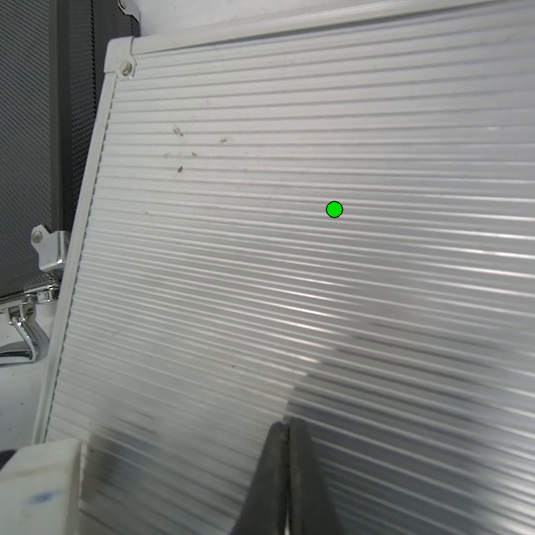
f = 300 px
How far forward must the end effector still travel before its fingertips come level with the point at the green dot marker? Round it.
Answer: 0.04m
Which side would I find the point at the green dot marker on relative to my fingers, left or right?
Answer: right
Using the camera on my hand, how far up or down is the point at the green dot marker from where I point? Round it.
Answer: up by 0.06m
